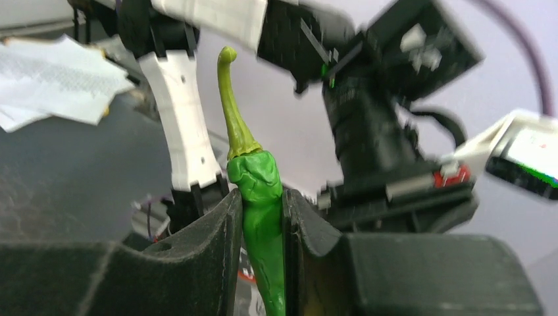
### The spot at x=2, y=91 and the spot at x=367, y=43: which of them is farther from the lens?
the spot at x=2, y=91

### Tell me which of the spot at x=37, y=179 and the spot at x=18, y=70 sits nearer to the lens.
the spot at x=37, y=179

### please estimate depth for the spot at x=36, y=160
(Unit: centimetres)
approx. 51.9cm

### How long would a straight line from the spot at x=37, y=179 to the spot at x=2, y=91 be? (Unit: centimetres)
approx. 25.5cm

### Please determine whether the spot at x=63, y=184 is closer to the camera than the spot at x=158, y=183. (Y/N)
Y

